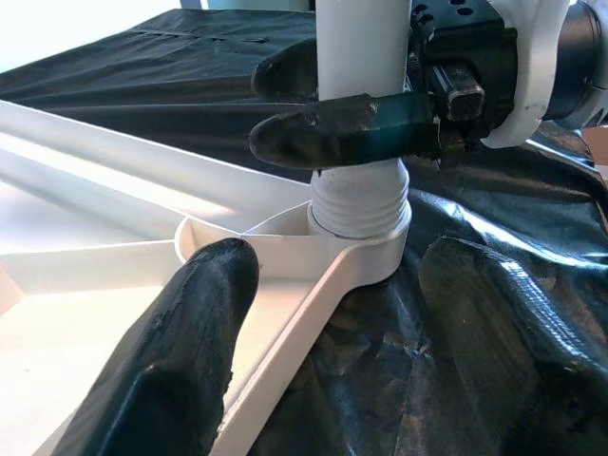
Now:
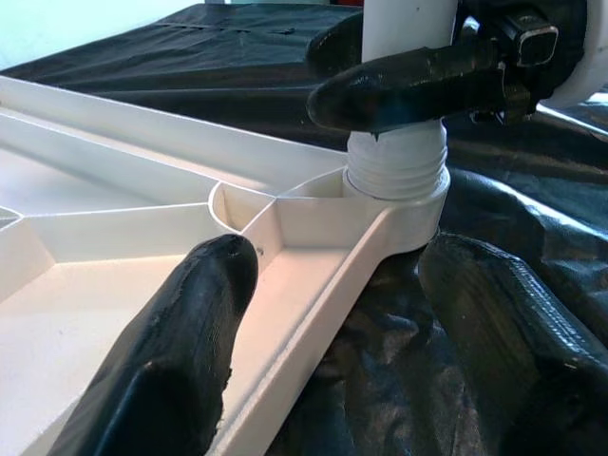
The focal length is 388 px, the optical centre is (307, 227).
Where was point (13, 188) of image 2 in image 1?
out of view
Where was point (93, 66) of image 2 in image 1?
[67, 77]
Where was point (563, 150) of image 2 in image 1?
[515, 164]
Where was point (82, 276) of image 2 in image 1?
[51, 307]
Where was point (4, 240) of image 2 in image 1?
out of view
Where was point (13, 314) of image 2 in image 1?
out of view
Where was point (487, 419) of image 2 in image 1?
on the gripper
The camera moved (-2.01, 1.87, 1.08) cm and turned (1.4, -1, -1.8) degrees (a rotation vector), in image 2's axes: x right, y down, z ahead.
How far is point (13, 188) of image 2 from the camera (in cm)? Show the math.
Same point in image 1: out of view, so can't triangulate
Estimated depth ~ 28.1 cm
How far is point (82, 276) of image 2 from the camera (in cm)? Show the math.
Same point in image 1: (51, 307)
Lens distortion: small
With the camera's turn undone = (51, 307) rotated by (-1.4, 1, 1.8) degrees = (57, 308)
Parallax in y = 308 - 276 = 32 px
Pixels from centre = 308 - 227 = 81 px
Depth = (focal length * move down - pixels from centre * move ahead) / parallax = (388 * 1.87 - 81 * 1.08) / 32 = (725.56 - 87.48) / 32 = 638.08 / 32 = 19.9 cm
